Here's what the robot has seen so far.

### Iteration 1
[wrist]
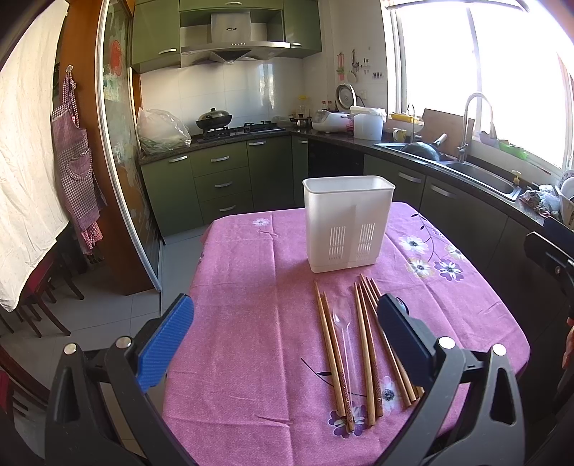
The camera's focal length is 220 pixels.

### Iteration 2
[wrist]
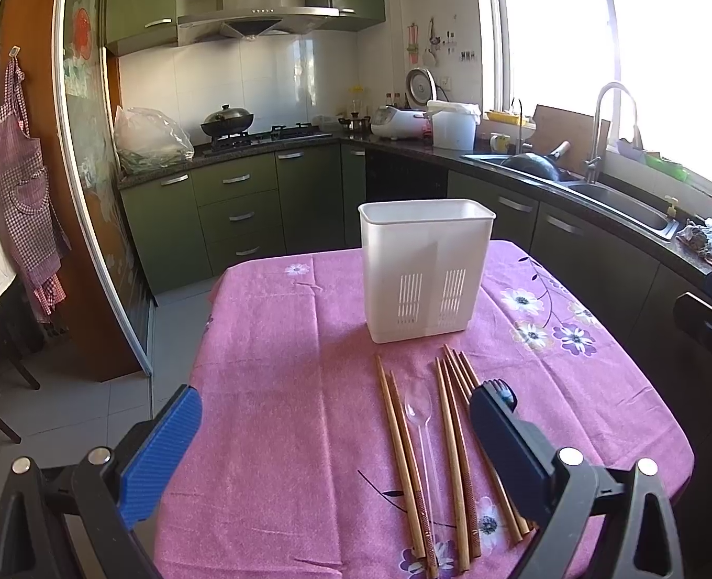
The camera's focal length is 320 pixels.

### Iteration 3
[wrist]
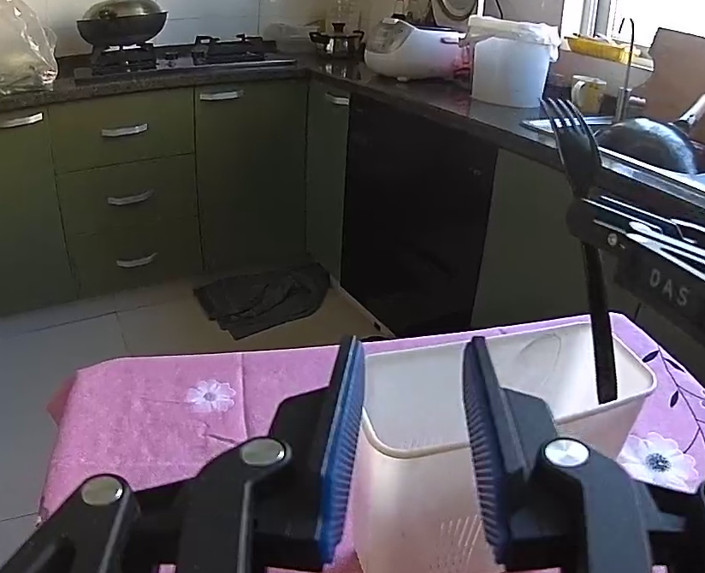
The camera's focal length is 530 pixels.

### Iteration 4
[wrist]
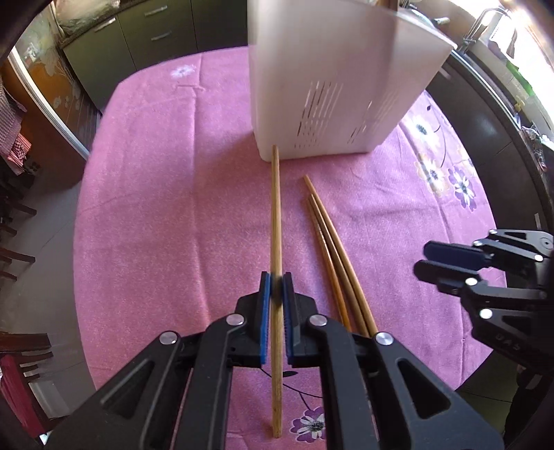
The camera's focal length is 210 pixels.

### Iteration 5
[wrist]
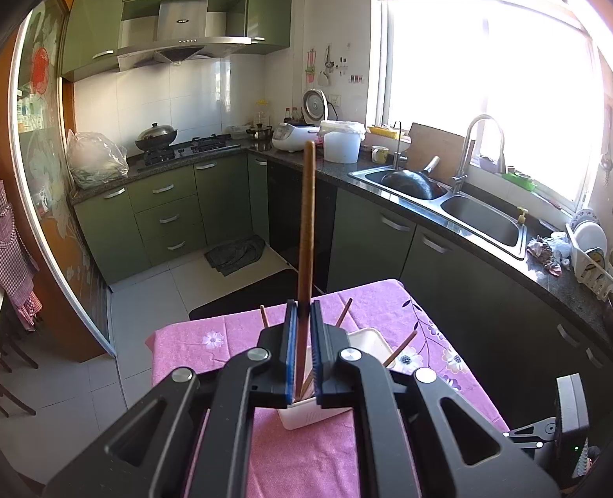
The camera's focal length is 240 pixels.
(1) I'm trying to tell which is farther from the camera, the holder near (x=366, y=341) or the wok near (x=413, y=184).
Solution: the wok
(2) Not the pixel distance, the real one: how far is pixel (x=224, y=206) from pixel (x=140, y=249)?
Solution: 70.4 cm
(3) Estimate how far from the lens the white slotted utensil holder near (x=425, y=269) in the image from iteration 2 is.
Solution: 33.7 cm
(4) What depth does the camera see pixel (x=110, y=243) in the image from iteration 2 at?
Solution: 109.3 cm
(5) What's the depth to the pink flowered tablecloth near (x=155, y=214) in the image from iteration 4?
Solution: 17.4 cm
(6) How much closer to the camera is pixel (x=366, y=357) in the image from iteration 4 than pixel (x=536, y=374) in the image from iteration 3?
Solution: 20.1 cm
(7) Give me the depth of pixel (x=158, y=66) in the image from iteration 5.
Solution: 119.7 cm
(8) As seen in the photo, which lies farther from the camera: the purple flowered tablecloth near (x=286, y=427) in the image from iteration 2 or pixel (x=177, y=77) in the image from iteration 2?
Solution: pixel (x=177, y=77) in the image from iteration 2
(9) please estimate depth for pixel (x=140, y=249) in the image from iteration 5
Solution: 138.8 cm
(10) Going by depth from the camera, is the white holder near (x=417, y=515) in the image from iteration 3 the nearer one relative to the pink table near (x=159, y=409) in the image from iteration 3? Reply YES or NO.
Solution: YES
